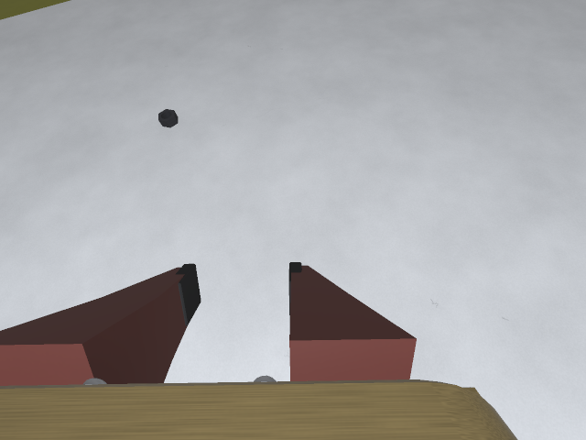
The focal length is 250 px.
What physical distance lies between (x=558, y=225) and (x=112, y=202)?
0.28 metres

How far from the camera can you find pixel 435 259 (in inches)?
5.55

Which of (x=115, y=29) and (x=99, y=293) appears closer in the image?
(x=99, y=293)

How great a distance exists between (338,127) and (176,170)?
12.5 centimetres

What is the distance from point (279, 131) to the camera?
192 mm

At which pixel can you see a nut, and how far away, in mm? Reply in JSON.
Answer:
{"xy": [166, 115], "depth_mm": 202}

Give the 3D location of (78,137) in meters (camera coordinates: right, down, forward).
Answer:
(-0.175, -0.068, 0.202)

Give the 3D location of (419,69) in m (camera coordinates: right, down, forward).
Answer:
(0.110, -0.131, 0.214)

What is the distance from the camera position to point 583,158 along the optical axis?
0.542 ft

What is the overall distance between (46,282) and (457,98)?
31.3cm

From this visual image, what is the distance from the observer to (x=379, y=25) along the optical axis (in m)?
0.25

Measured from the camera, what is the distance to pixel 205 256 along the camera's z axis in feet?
0.49

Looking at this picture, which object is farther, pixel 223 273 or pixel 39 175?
pixel 39 175

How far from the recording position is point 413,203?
15.8 centimetres

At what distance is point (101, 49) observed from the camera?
25.7 cm

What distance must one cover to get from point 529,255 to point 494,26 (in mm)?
234

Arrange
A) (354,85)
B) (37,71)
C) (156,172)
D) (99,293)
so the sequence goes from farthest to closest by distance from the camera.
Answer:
1. (37,71)
2. (354,85)
3. (156,172)
4. (99,293)

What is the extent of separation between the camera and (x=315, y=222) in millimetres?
156
